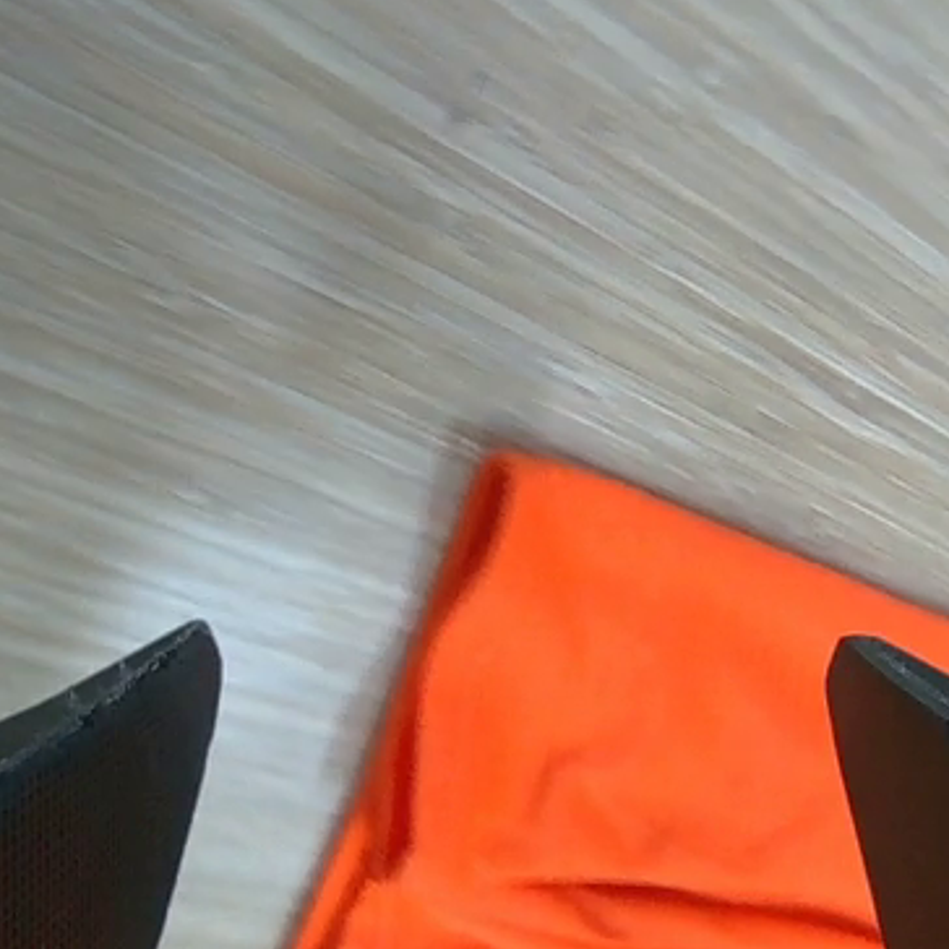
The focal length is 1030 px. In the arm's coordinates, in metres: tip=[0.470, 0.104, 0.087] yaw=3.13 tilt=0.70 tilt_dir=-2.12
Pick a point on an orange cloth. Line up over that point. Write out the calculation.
Orange cloth: pixel (590, 926)
Where the gripper would land: (383, 513)
Offset right in the image ≈ 0.051 m
Offset up in the image ≈ -0.121 m
Image right, in the arm's axes = (cos(yaw), sin(yaw)) = (cos(3.13), sin(3.13)) = (-1.000, 0.012)
Image up, in the arm's axes = (-sin(yaw), cos(yaw)) = (-0.012, -1.000)
Move = offset right × image right + offset up × image up = 0.051 × (-1.000, 0.012) + (-0.121) × (-0.012, -1.000) = (-0.050, 0.122) m
New position = tip + move = (0.470, 0.104) + (-0.050, 0.122) = (0.420, 0.226) m
Length of the move = √((-0.050)² + 0.122²) = 0.132 m
Already lined up (within 0.02 m)? 0.132 ≥ 0.02, so no
